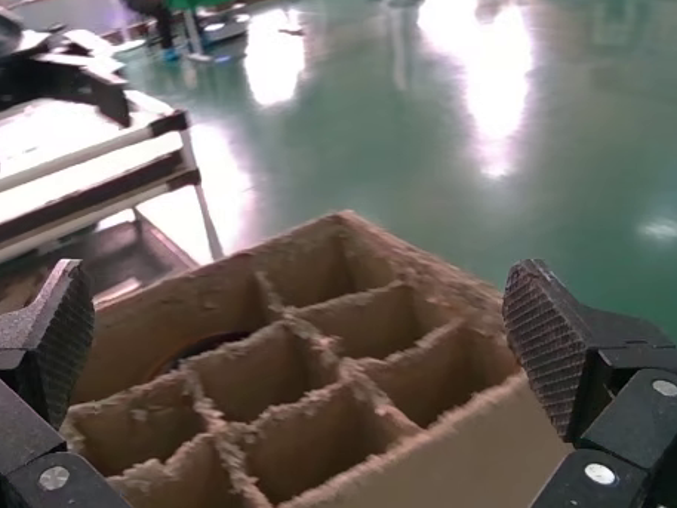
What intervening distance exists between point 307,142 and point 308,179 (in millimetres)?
469

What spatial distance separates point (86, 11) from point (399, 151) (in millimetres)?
5110

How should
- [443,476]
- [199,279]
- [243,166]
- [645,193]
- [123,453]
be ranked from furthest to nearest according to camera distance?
1. [243,166]
2. [645,193]
3. [199,279]
4. [123,453]
5. [443,476]

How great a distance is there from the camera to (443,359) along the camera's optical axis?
450 mm

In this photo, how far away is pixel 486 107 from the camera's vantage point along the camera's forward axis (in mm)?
3499

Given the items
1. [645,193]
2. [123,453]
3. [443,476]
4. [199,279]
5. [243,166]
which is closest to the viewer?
[443,476]

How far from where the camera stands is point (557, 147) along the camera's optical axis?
2.950 metres

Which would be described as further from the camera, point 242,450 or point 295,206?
point 295,206

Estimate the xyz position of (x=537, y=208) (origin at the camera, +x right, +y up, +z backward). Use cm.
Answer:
(73.5, 17.4, -254.8)

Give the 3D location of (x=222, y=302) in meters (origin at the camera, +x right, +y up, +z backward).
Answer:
(-0.100, -0.042, -0.547)

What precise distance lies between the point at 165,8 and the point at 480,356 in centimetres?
614.7

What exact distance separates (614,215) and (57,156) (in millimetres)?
1979

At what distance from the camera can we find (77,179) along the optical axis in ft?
3.735

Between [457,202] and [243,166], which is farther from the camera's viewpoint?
[243,166]

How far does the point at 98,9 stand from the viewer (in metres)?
6.744

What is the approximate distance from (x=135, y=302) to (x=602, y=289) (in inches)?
72.25

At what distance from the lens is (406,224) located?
2576 millimetres

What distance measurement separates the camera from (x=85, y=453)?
421 millimetres

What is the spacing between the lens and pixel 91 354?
19.52 inches

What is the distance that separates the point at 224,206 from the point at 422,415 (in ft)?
8.558

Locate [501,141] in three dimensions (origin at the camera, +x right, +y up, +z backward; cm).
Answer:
(74.1, 52.3, -310.7)

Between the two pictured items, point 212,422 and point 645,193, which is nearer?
point 212,422

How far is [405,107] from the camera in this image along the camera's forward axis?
3.706 meters
